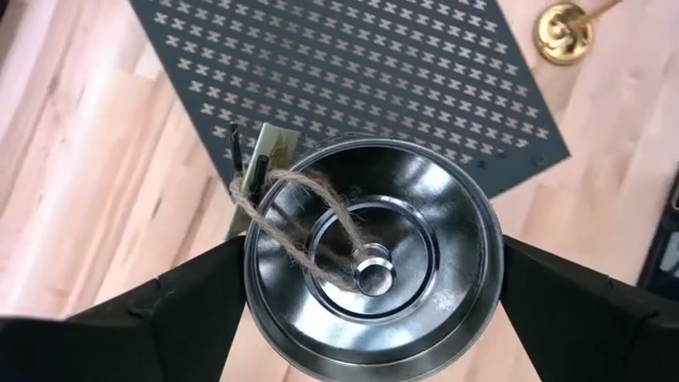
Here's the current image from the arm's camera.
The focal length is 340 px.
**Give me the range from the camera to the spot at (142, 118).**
Somewhere near 13.6 inches.

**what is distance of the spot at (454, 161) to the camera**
Maybe 9.0 inches.

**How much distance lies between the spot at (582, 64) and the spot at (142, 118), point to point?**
About 18.9 inches.

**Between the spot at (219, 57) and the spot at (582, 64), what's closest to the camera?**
Pretty sure it's the spot at (219, 57).

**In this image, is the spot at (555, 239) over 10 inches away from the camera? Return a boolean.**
true

